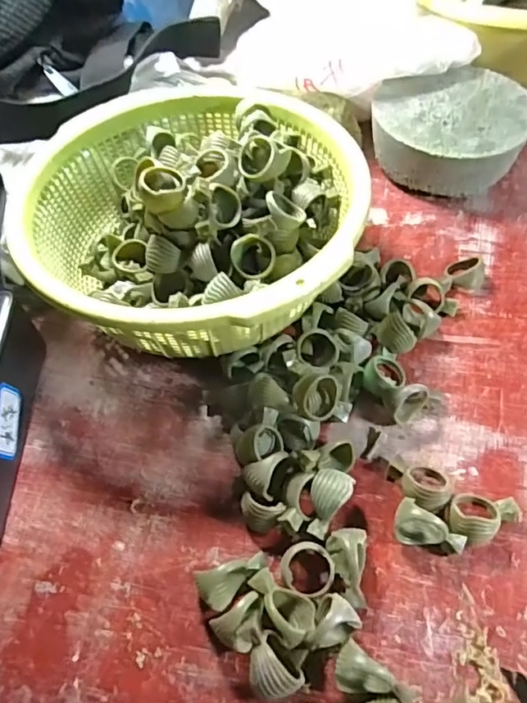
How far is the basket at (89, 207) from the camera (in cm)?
32.5
